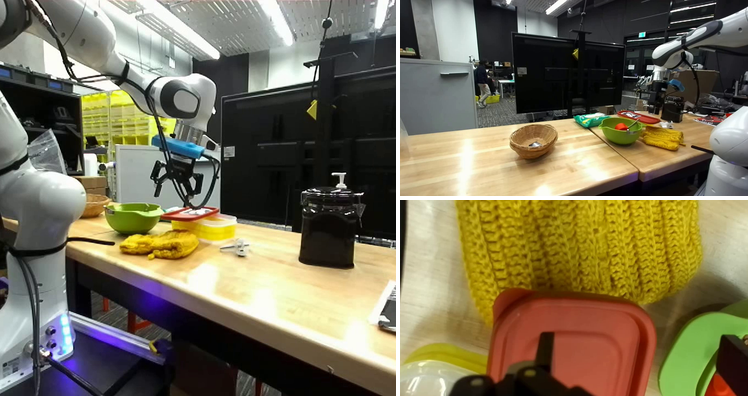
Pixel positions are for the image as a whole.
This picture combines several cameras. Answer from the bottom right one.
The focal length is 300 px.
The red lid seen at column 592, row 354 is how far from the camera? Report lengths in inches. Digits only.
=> 8.3
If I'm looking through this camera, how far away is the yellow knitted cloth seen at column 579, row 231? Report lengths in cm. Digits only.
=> 22.9
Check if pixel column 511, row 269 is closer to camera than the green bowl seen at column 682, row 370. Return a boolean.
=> True
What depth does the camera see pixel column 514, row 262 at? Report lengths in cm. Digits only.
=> 21.7
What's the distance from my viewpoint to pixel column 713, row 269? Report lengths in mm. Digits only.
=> 306
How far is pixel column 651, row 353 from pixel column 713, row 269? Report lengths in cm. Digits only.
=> 13.9
